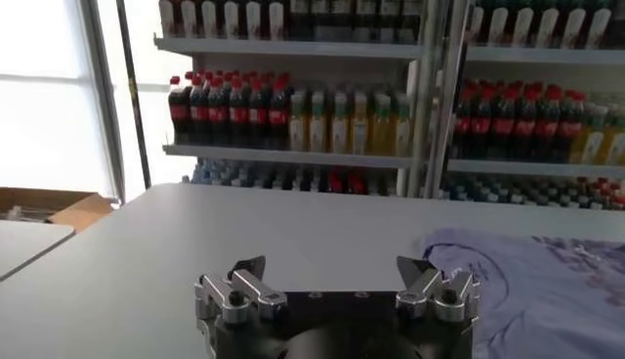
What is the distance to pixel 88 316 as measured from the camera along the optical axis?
31.6 cm

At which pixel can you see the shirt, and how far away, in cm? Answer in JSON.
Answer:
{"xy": [547, 282], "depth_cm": 39.4}

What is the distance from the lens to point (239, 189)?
61.7 cm

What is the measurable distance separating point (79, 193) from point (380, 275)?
2225 mm

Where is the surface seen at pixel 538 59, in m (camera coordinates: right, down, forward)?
(0.693, -0.371, 0.979)

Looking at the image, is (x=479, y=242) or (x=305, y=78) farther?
(x=305, y=78)

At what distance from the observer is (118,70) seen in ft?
5.61

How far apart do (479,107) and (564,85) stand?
0.57 m

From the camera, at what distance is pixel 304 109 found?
110.2cm

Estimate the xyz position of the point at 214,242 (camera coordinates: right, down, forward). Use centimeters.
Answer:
(-13.9, 8.7, 44.7)

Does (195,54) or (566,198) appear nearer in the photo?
(566,198)

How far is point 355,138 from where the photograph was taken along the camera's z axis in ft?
3.61

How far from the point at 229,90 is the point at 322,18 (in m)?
0.39

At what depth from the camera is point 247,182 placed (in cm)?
123.5

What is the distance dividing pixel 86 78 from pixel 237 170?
3.782 ft

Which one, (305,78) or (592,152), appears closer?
(592,152)

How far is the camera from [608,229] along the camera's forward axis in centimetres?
51.7

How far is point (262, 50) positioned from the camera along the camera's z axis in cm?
103.3
